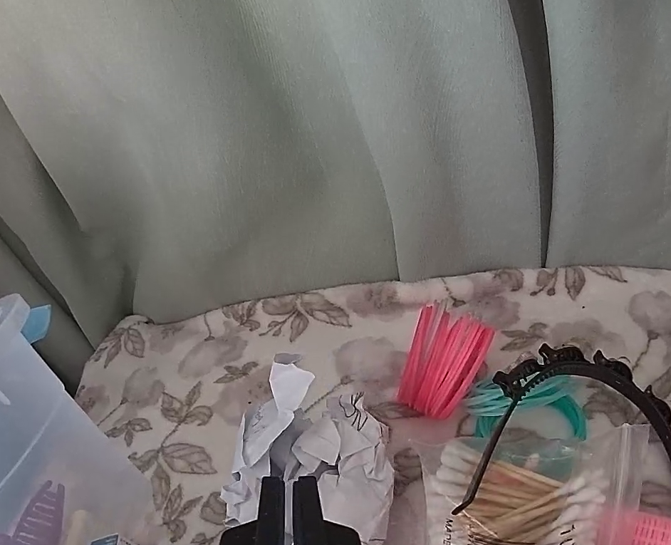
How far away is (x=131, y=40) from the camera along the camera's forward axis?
0.231 metres

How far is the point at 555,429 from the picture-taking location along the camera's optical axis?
8.15 inches

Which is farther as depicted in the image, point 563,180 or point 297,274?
point 297,274

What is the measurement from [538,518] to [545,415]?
104mm

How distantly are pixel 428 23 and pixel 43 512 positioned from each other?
0.329m

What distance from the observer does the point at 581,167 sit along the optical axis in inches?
9.44

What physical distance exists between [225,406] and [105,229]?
0.668 ft

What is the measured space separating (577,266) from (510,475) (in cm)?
20.9

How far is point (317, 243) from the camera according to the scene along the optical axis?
341 millimetres

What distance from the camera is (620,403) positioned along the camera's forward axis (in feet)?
0.671

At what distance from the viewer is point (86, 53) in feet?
0.769

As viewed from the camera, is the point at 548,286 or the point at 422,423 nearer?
the point at 422,423

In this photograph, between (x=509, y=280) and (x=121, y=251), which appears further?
(x=121, y=251)

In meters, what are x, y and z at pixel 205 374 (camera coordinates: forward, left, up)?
(0.344, 0.107, -0.083)

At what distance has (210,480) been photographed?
25.1 centimetres

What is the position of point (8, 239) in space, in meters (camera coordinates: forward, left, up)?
(0.364, 0.333, 0.054)

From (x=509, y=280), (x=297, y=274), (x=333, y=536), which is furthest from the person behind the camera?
(x=297, y=274)

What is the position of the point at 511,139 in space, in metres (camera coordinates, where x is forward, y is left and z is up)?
(0.235, -0.103, 0.081)

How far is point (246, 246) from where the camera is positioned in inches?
13.77

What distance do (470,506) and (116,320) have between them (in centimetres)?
44.1

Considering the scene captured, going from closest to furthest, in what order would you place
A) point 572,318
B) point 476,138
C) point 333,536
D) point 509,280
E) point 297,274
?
point 333,536 < point 476,138 < point 572,318 < point 509,280 < point 297,274

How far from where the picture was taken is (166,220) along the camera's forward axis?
0.341m

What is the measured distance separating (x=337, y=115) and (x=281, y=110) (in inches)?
1.44
